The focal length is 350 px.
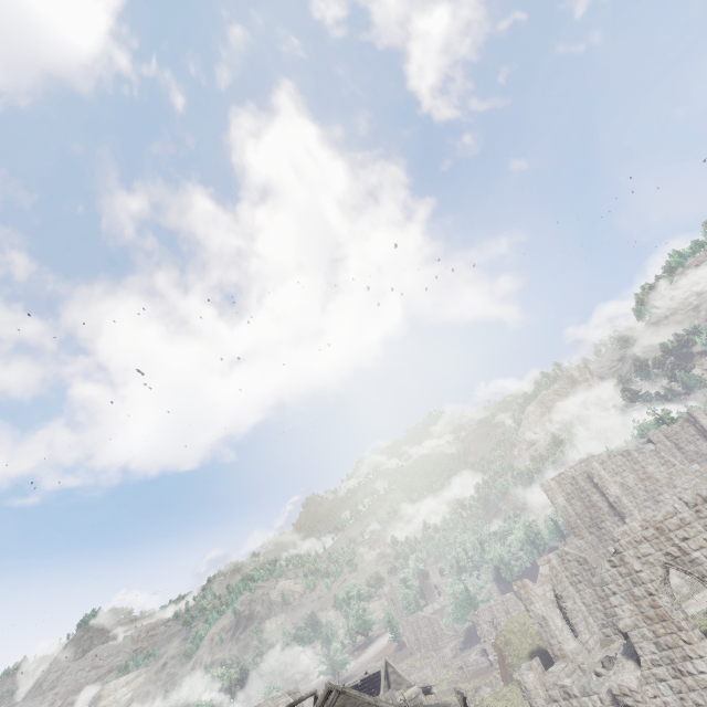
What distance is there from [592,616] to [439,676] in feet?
136

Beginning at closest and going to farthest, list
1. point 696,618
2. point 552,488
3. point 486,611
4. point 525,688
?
point 525,688, point 696,618, point 552,488, point 486,611

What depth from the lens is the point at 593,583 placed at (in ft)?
86.8

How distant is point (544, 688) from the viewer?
19359 millimetres

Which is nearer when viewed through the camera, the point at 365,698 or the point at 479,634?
the point at 365,698

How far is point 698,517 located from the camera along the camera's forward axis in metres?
16.1

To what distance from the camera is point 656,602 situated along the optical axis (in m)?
16.6

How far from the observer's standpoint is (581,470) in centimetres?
3666

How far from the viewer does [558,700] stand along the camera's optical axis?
1881 cm

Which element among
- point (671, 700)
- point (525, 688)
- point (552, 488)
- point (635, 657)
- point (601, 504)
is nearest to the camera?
point (671, 700)

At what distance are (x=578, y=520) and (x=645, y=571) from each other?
71.3 feet

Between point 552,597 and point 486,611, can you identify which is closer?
point 552,597

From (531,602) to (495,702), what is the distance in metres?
8.62

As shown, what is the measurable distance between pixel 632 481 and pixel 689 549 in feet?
68.3

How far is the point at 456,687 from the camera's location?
57.9ft

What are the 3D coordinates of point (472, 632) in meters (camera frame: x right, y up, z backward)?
(21.69, -50.94, -64.56)

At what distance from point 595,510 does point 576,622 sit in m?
13.1

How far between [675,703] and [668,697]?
0.77ft

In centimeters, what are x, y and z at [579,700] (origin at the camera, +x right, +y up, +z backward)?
(1160, -1784, -1816)

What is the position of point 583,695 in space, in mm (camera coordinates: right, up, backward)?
(11748, -17440, -18031)

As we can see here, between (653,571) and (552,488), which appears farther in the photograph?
(552,488)

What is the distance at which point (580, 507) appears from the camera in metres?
36.2

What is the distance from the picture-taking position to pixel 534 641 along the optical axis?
92.8ft
